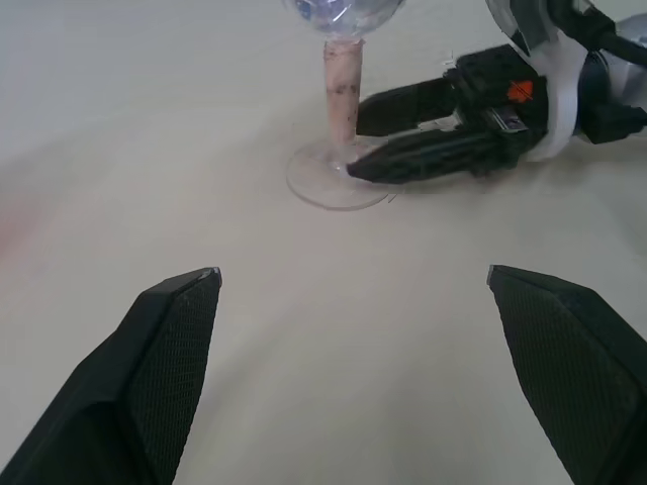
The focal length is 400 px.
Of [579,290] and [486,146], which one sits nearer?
[579,290]

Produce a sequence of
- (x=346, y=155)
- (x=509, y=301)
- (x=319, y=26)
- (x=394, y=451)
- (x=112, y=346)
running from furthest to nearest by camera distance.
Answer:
(x=346, y=155)
(x=319, y=26)
(x=394, y=451)
(x=509, y=301)
(x=112, y=346)

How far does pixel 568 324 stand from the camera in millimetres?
71

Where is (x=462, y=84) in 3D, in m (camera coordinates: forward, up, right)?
(0.223, 0.091, 0.078)

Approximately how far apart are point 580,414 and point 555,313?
18 millimetres

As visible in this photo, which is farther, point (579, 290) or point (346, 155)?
point (346, 155)

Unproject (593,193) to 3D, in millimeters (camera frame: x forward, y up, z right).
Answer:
(222, 29, 152)

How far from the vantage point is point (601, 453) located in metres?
0.06

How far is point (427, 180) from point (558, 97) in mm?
75

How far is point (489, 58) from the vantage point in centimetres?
22.2

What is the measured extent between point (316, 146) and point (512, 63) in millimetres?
117

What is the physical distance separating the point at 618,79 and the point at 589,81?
1.2cm

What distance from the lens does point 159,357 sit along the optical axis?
66 millimetres

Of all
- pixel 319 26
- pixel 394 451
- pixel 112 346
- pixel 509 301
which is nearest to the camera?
pixel 112 346

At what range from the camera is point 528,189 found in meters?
0.22

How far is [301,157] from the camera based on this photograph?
24.1cm

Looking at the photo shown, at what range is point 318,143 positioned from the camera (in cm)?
25.1

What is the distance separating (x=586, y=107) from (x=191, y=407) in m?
0.24

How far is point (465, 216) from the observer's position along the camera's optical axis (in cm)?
20.8

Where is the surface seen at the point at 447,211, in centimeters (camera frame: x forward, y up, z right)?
(21.0, 1.8, 6.5)

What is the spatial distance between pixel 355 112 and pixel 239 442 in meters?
0.16

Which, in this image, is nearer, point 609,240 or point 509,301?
point 509,301

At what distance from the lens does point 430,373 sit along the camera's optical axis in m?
0.13
